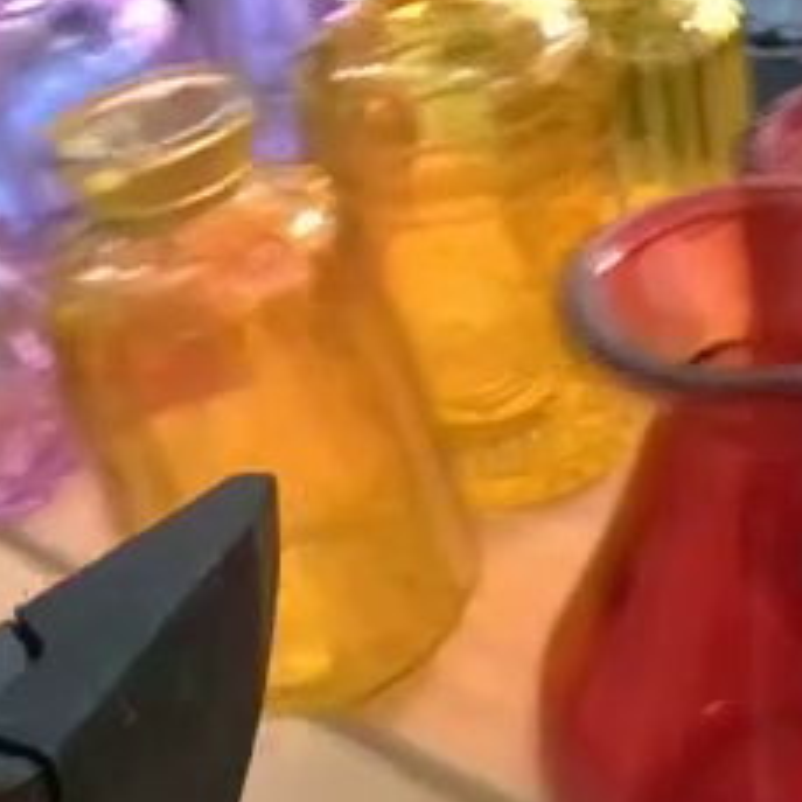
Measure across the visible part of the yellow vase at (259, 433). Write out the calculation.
Real size: about 11.2 cm
Opposite edges: (116, 92), (367, 690)
Size in pixels = sqrt((367 - 116)^2 + (690 - 92)^2) = 649 px
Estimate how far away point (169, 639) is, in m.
0.075
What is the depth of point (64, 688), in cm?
6.5
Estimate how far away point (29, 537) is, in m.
0.274
